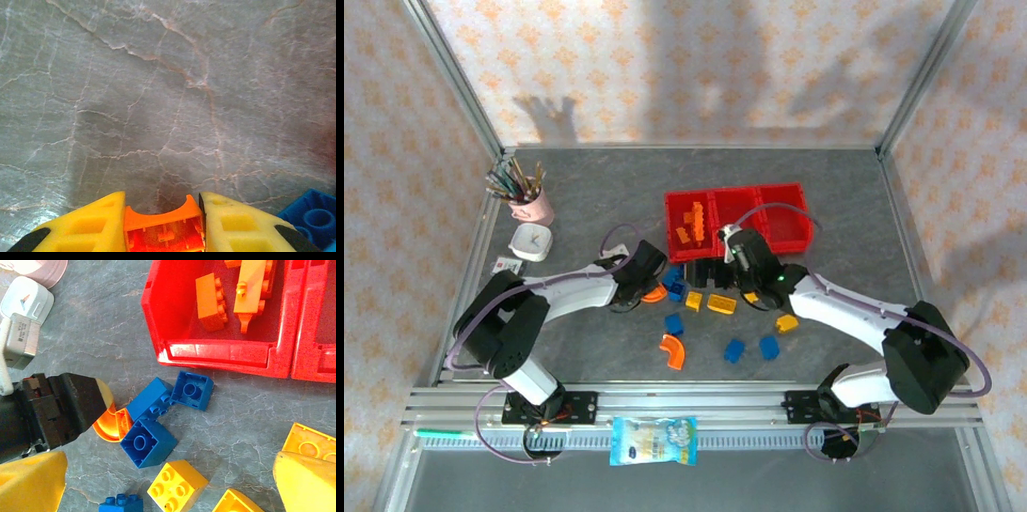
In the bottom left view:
As the crow flies, the yellow lego at column 177, row 485 to the red containers at column 220, row 354 is 11 cm.
As the crow flies, the spot at column 185, row 425 to the spot at column 45, row 501 is 15 cm.
As the crow flies, the spot at column 33, row 323 to the spot at column 324, row 302 is 27 cm.
As the crow flies, the spot at column 276, row 270 to the spot at column 165, row 345 is 14 cm.
